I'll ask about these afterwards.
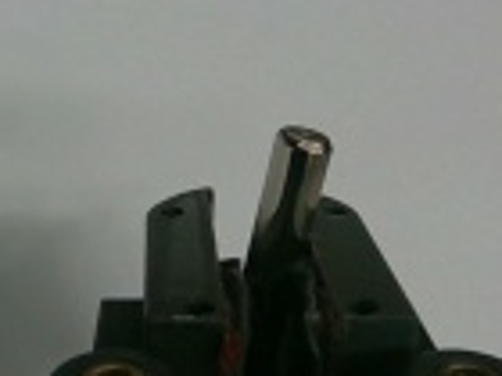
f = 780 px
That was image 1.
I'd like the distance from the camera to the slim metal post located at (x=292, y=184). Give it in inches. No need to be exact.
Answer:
3
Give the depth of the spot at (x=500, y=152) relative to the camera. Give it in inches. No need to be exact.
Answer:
9
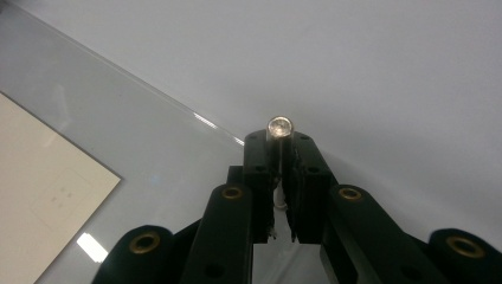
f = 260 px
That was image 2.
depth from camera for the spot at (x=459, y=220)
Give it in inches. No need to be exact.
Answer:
4
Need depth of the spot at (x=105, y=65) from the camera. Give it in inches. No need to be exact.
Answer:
7
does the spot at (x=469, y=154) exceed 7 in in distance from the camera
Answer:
no
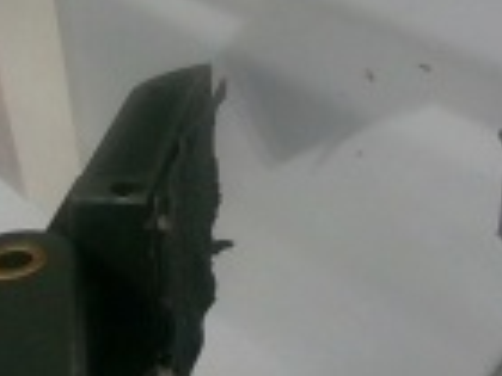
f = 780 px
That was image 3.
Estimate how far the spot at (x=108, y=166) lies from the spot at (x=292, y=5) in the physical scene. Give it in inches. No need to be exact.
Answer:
1
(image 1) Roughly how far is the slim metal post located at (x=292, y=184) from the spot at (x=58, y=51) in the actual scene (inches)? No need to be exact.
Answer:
3
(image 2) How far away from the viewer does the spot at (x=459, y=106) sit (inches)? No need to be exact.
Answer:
5
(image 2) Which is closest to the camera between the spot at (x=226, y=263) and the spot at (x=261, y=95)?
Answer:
spot at (x=226, y=263)
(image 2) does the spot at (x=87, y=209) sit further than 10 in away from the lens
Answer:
no
